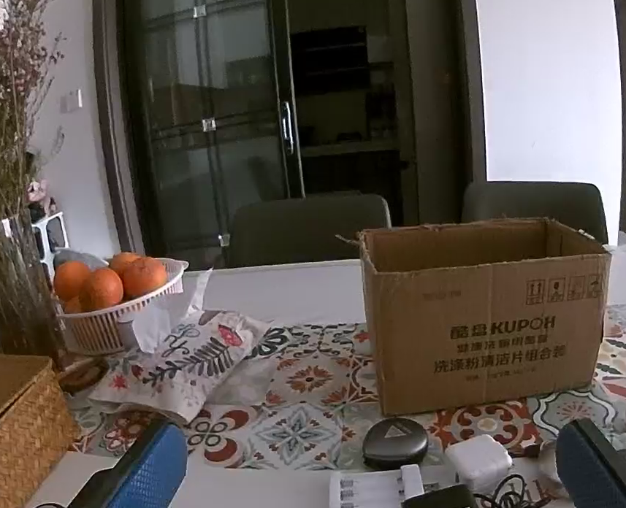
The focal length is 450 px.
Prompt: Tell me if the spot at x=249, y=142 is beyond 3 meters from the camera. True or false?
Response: false

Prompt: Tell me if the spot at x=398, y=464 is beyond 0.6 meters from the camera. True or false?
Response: false

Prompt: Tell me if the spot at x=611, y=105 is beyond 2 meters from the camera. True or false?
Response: false

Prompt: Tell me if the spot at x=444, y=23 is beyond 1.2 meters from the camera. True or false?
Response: true

